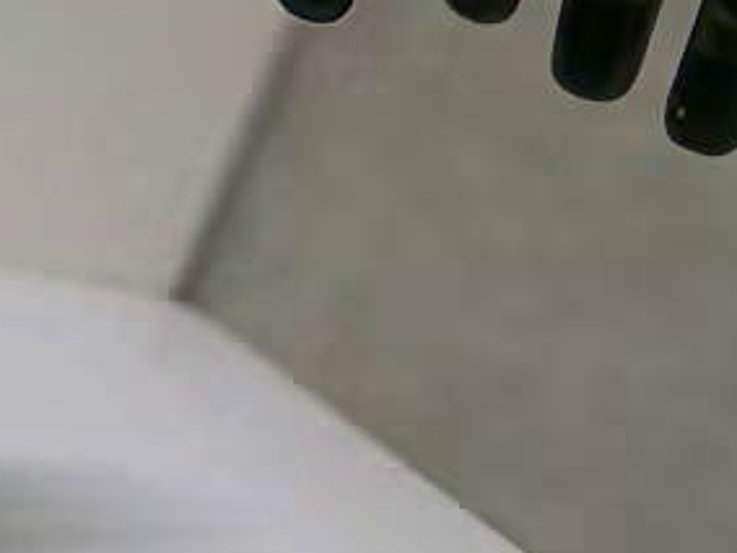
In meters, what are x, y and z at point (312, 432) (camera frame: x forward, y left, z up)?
(0.752, 0.042, -0.116)

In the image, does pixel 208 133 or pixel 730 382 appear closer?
pixel 730 382

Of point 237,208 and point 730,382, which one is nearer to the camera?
point 730,382

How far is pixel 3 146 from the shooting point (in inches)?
30.71

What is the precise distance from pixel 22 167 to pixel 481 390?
1.299 ft

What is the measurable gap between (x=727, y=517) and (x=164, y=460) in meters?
0.348

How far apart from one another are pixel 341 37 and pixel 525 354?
338 millimetres

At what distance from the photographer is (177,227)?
93.2 cm

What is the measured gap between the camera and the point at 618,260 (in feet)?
2.347

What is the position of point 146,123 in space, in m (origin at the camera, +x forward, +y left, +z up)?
(0.865, 0.187, 0.128)

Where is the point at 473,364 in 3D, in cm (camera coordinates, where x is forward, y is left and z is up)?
(76.8, -7.7, -6.7)

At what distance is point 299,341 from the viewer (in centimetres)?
87.3

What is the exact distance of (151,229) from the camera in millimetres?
912

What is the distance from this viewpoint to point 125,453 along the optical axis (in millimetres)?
554

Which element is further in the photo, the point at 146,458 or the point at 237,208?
the point at 237,208

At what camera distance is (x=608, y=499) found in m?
0.686

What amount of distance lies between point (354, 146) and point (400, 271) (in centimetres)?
12.3

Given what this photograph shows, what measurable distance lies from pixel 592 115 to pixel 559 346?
0.164 metres

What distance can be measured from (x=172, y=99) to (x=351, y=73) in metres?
0.154

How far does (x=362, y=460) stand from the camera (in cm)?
73.6

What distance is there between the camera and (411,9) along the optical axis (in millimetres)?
865
